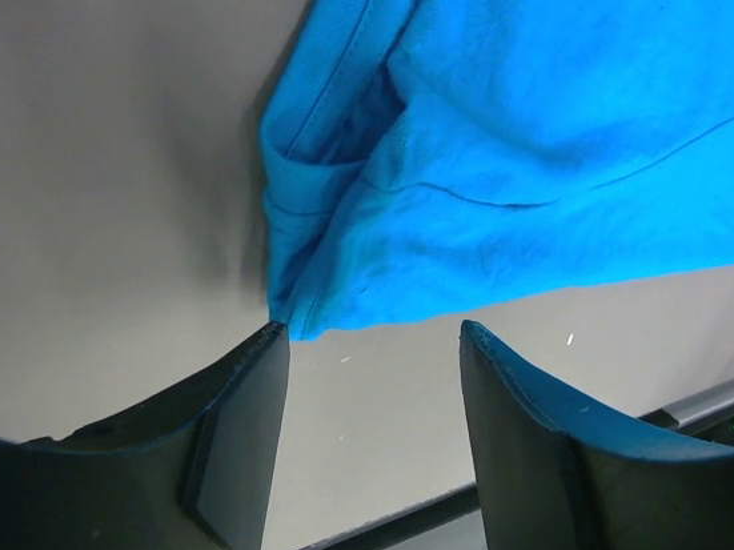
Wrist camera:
What's the distance from my viewpoint to pixel (120, 165)? Reply in plain English.
Roughly 126 mm from the viewpoint.
Find the depth of pixel (456, 88). Reply in plain English.
Roughly 141 mm.
Pixel (71, 267) is less than 100 mm from camera, true? Return a boolean.
false
